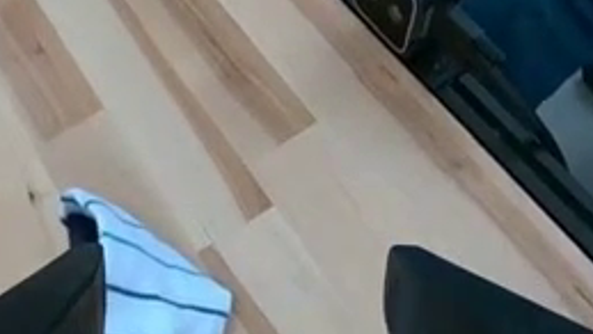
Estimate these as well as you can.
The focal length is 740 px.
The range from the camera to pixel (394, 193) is 364 mm.
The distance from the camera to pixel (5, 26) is 423 mm.
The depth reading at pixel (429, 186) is 364 mm.
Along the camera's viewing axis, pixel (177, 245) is 355 mm out.
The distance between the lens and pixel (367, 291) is 342 mm.
